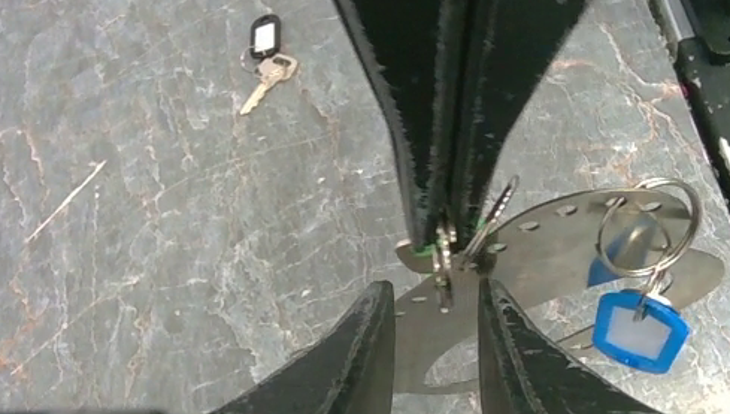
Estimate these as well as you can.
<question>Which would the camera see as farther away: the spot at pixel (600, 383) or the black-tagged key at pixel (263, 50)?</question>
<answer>the black-tagged key at pixel (263, 50)</answer>
